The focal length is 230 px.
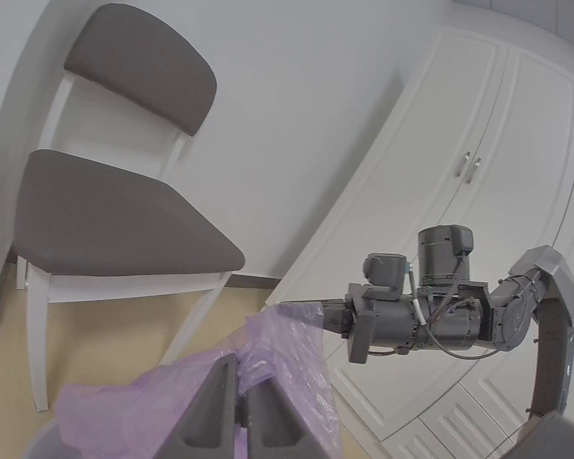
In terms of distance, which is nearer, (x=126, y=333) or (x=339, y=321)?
(x=339, y=321)

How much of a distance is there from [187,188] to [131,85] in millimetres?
399

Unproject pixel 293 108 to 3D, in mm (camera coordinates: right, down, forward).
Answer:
(39, -475, 844)

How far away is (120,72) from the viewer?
0.34 metres

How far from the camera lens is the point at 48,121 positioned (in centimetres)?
27.1

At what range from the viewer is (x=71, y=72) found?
0.874 feet

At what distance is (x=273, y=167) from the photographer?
3.099 feet

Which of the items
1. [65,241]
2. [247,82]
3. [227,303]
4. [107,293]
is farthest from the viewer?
[227,303]

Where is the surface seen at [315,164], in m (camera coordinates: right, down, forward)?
(0.147, -0.320, 1.110)

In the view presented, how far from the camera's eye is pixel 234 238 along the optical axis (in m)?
1.01

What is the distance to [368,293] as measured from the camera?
215 mm

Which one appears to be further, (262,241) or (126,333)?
(262,241)

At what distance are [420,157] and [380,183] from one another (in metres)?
0.19

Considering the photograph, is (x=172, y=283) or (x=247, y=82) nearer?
(x=172, y=283)

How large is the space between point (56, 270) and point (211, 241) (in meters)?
0.28

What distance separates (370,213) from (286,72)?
24.44 inches

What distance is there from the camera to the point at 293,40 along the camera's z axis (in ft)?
2.24

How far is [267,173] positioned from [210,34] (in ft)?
1.83

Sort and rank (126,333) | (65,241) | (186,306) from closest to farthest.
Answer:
(65,241) → (126,333) → (186,306)

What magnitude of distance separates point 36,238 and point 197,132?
613mm

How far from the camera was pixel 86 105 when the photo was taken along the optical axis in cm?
38.5

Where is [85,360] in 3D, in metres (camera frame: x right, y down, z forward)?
(-0.486, 0.333, 0.363)

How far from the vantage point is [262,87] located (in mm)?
713
